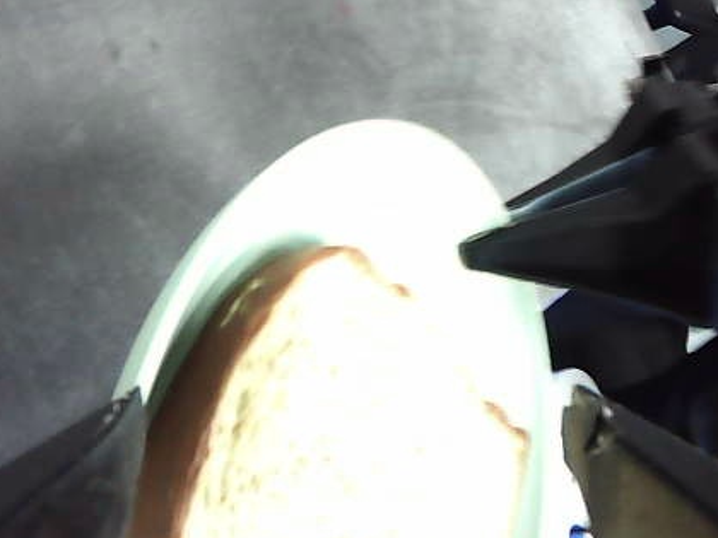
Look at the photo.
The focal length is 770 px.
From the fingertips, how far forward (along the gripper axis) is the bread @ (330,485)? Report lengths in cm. 1.2 cm
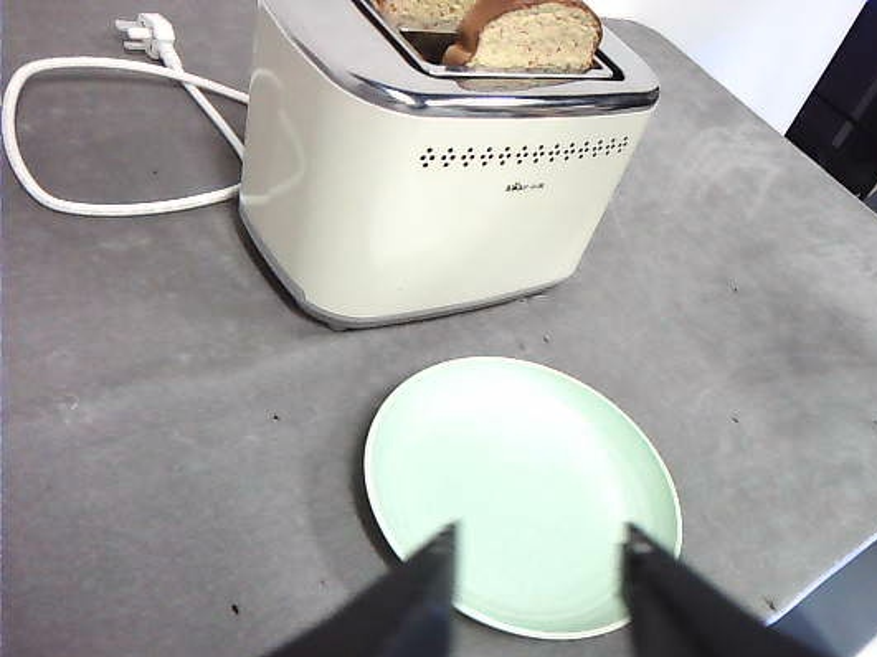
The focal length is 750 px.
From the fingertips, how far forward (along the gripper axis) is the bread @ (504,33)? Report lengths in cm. 34.6 cm
